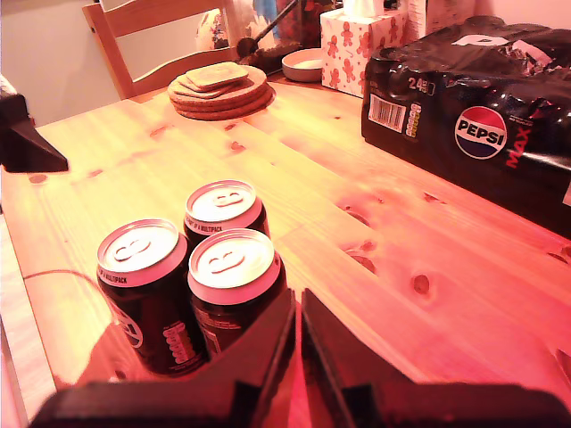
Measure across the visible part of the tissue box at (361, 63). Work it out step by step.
Actual size ≈ 12.3 cm
Opposite edges: (360, 96), (363, 18)
Size in pixels = √((363 - 360)² + (96 - 18)²) = 78 px
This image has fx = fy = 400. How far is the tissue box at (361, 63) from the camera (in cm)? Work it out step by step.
Depth = focal length · actual size / size in pixels = 400 · 12.3 / 78 = 63.1 cm
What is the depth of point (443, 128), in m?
0.47
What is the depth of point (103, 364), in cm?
33.6
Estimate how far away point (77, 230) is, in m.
0.48
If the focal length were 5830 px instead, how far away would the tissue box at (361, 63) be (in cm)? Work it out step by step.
Depth = focal length · actual size / size in pixels = 5830 · 12.3 / 78 = 919.3 cm
